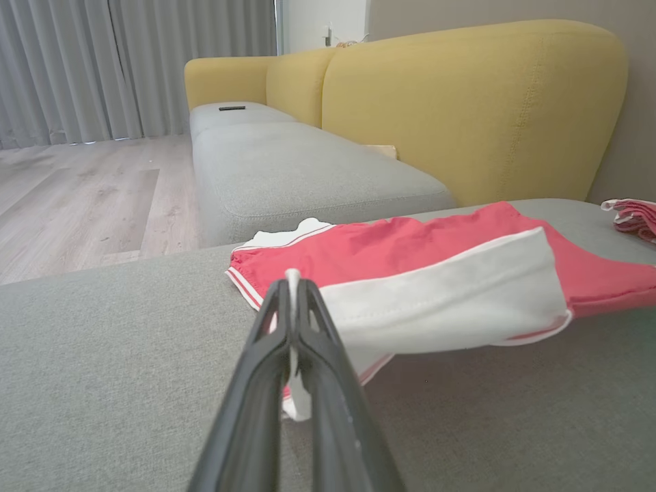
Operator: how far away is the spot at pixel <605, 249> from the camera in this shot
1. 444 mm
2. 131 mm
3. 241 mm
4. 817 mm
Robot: 1
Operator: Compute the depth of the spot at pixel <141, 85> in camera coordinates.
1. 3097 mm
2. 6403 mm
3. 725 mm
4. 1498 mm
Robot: 1
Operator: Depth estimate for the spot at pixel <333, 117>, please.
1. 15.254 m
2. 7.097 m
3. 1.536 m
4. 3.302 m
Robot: 3
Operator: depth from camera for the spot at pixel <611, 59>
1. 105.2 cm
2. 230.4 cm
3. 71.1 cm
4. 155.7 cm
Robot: 3
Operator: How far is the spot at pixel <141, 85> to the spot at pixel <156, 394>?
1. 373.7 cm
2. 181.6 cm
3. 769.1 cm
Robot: 1
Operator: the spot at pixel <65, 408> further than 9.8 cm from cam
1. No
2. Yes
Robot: 2
